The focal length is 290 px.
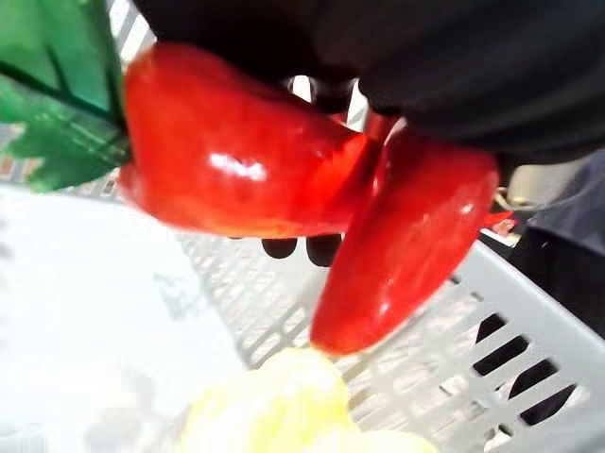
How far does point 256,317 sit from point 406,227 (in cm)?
22.2

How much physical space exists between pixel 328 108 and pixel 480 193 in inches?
2.44

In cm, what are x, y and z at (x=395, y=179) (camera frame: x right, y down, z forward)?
(2.1, -1.4, 7.0)

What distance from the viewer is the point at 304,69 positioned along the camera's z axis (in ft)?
0.243

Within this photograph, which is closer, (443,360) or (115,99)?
(115,99)

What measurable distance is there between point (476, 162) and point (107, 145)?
0.087 metres

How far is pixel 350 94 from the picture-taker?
0.104m

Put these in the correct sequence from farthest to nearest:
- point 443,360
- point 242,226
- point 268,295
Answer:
point 268,295, point 443,360, point 242,226

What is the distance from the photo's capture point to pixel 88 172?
0.070 meters

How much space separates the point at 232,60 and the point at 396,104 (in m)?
0.043

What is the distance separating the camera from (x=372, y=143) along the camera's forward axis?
3.89 inches

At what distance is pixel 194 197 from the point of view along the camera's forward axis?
0.243 ft

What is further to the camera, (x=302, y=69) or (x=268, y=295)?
(x=268, y=295)

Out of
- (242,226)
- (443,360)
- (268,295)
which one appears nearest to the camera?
(242,226)

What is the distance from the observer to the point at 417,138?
7.3 cm

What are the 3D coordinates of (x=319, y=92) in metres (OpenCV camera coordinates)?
(0.003, -0.049, 0.098)

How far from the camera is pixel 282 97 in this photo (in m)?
0.078

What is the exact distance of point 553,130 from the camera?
0.058 m

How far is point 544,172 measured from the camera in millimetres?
69

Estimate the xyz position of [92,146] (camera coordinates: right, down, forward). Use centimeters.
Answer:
(-5.1, -2.1, 6.7)

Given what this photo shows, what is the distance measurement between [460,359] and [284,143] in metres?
0.174

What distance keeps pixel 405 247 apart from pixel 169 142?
6.2cm

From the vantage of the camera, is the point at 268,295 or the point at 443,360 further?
the point at 268,295
